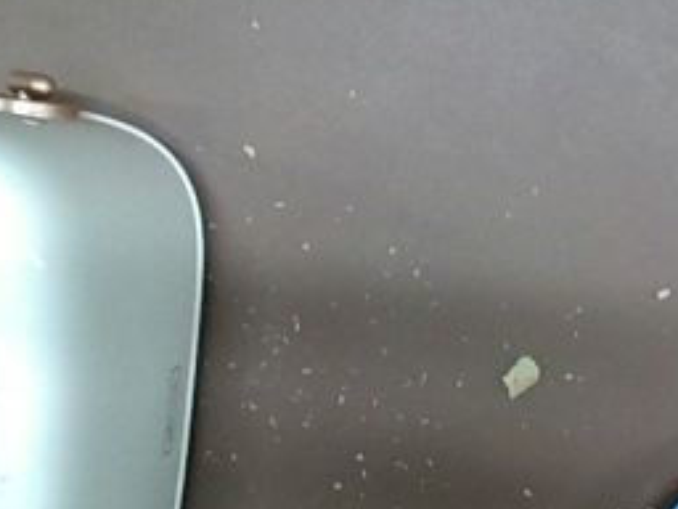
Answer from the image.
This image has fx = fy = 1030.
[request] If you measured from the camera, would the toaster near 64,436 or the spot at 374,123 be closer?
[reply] The toaster near 64,436, it seems.
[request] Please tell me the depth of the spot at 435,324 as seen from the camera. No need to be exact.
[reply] About 47 cm from the camera.
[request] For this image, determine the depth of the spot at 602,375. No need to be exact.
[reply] 46 cm or so.
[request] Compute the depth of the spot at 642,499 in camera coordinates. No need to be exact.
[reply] Maybe 47 cm.
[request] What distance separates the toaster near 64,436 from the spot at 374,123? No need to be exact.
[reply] Estimated: 20 cm.
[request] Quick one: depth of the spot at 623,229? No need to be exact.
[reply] Looks like 45 cm.
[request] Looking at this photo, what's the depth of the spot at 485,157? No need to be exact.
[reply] It's about 46 cm away.
